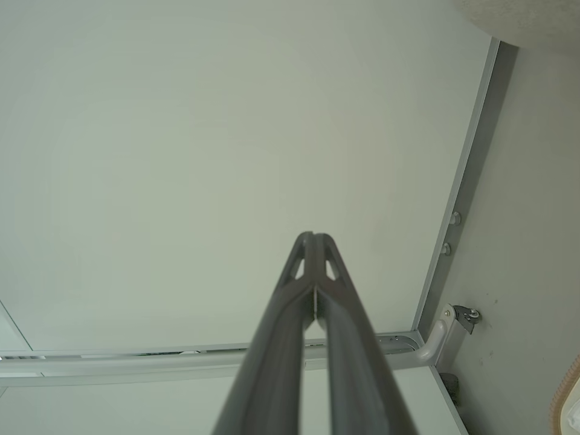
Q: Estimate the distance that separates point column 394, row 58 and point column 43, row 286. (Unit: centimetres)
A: About 97.5 centimetres.
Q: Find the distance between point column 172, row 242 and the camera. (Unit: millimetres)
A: About 723 millimetres.
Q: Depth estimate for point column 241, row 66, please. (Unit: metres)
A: About 0.553 metres.
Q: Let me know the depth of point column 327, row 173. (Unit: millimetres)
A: About 659 millimetres.
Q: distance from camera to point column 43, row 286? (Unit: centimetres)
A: About 76.0 centimetres.
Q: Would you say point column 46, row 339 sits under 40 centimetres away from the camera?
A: No.
